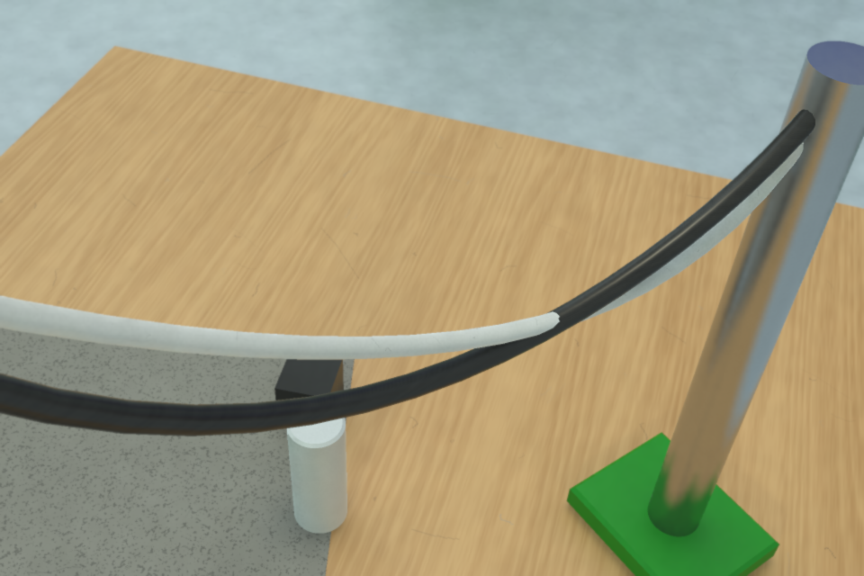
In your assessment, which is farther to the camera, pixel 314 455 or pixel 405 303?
pixel 405 303

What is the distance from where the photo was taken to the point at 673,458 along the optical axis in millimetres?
462

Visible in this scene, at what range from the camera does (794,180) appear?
13.43 inches

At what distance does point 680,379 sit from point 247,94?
396 mm

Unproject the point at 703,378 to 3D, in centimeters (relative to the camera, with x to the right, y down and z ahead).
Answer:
(11.4, 3.8, 42.2)

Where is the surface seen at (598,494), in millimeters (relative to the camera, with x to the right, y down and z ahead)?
(84, 104, 508)

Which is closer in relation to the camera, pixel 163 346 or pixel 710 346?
pixel 163 346

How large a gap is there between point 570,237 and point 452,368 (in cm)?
39.8

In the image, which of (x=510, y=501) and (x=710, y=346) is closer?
(x=710, y=346)

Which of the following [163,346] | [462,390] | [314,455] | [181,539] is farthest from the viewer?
[462,390]

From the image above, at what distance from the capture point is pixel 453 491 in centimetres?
52.4

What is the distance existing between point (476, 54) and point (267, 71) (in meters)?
0.423

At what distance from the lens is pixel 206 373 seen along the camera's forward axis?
0.572 m

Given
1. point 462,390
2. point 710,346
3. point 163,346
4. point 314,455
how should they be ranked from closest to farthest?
point 163,346 → point 710,346 → point 314,455 → point 462,390

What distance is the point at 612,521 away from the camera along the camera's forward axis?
1.632 feet

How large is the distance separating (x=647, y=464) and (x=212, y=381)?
0.797 feet

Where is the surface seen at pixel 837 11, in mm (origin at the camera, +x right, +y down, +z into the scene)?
(905, -618, 2248)

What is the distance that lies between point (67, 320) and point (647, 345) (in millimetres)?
460

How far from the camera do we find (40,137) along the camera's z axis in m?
0.722

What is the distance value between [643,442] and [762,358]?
161mm

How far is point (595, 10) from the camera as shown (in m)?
2.200

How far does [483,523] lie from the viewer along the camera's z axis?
20.14 inches

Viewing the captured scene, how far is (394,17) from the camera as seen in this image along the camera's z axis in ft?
7.014
